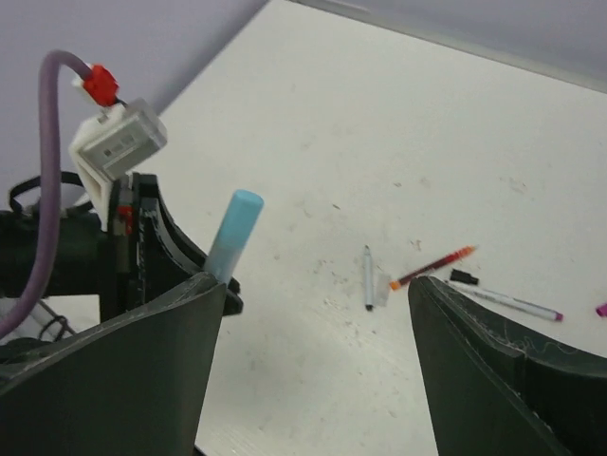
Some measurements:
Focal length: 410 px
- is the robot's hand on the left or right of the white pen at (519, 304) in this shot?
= left
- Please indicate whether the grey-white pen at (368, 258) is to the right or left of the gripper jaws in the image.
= right
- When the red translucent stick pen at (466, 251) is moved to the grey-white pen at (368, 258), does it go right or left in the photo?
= left
